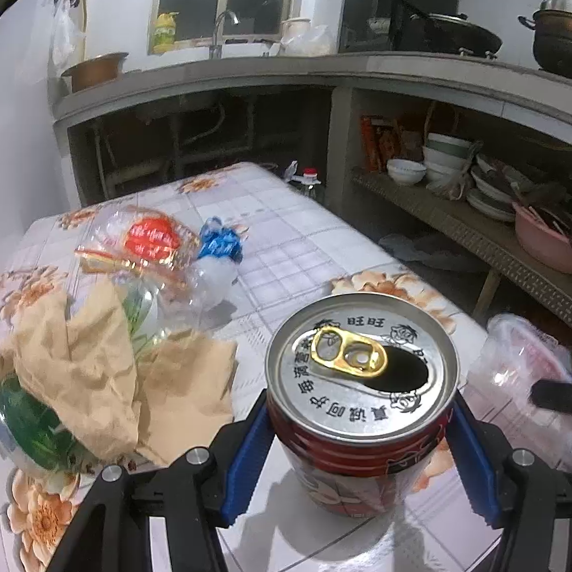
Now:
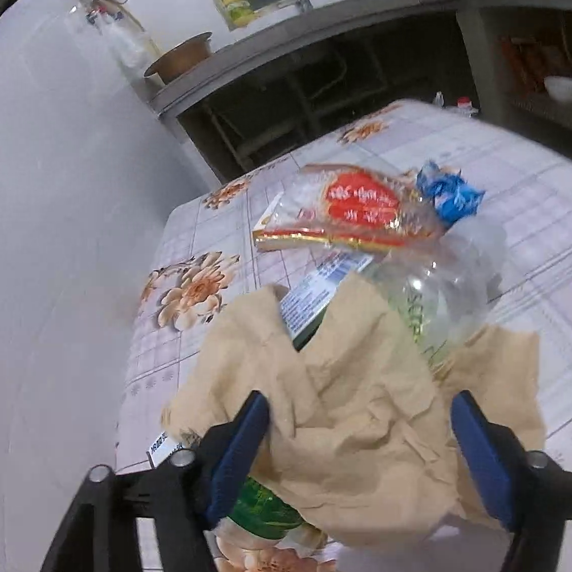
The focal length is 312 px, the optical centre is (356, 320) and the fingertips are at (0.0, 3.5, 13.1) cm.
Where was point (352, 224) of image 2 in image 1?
[137, 255]
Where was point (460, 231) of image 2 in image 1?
[197, 266]
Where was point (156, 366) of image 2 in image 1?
out of view
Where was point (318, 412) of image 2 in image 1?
[66, 355]
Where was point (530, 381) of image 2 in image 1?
[221, 376]
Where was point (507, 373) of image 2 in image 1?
[206, 369]
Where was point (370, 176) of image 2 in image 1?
[168, 222]
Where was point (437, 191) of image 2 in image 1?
[207, 239]
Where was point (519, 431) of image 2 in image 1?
[207, 412]
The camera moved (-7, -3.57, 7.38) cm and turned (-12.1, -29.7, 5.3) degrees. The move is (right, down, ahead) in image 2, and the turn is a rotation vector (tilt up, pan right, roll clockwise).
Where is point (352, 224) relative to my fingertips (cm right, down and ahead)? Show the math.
Same point in image 1: (137, 255)
Lens distortion: too large to triangulate
Depth by eye ≈ 21.7 cm
Right of the camera ≈ -0.3 cm
Down from the camera ≈ -6.9 cm
Offset = (right, down, depth) - fingertips = (-0.3, -6.9, 21.7) - (0.0, 3.5, 13.1) = (-0.3, -10.4, 8.6) cm
Is that point where the fingertips would close? no
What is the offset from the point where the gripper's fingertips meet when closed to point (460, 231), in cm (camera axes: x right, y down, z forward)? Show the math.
Same point in image 1: (197, 266)
Lens distortion: too large to triangulate
Depth by eye ≈ 16.9 cm
Right of the camera ≈ 6.0 cm
Down from the camera ≈ -5.2 cm
Offset = (right, down, depth) - fingertips = (6.0, -5.2, 16.9) - (0.0, 3.5, 13.1) = (6.0, -8.7, 3.8) cm
Is that point where the fingertips would close? no
